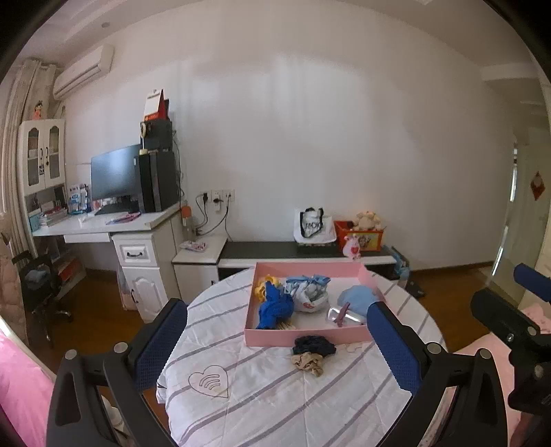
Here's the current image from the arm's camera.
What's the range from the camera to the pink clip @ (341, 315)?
0.428 m

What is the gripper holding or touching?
The gripper does not appear to be holding anything.

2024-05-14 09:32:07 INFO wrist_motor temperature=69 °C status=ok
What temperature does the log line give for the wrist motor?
The log gives the wrist motor temperature as 69 °C.

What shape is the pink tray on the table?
Roughly rectangular

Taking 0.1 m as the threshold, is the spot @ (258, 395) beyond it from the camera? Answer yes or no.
yes

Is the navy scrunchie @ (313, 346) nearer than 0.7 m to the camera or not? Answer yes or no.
yes

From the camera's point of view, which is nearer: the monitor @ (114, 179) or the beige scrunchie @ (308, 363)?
the beige scrunchie

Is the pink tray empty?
No, it isn't

